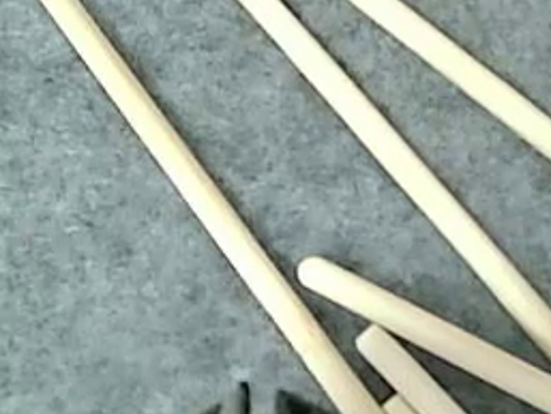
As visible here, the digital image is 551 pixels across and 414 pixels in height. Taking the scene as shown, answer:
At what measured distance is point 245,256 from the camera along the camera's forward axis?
171 millimetres

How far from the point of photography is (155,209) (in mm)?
180

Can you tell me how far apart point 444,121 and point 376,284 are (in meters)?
0.032

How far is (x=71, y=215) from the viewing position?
0.597ft

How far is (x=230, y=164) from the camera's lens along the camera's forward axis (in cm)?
17.9

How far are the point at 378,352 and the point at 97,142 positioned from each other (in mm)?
66

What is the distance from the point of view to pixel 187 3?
0.188 meters

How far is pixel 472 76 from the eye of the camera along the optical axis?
0.172m

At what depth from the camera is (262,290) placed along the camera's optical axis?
0.555 feet

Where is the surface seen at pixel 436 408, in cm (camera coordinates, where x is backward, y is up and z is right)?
(-15.9, -3.4, 2.7)

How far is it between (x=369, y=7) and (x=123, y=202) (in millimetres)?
58

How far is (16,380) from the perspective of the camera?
0.177 meters

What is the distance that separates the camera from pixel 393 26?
177mm

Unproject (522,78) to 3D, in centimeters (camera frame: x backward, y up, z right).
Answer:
(-17.4, 2.3, 4.5)

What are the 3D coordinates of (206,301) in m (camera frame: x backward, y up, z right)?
(-0.174, -0.017, -0.012)

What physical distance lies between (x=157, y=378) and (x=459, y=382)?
0.175 ft

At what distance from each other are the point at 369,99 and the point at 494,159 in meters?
0.025
